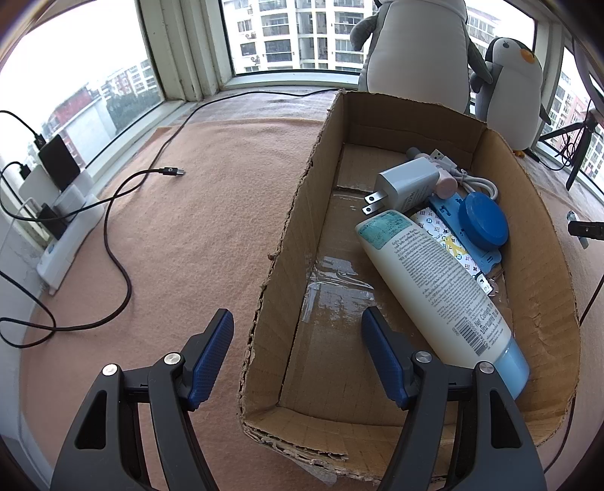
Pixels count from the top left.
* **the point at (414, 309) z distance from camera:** 4in
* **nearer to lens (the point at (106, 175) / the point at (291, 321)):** the point at (291, 321)
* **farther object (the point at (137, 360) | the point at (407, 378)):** the point at (137, 360)
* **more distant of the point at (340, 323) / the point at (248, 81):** the point at (248, 81)
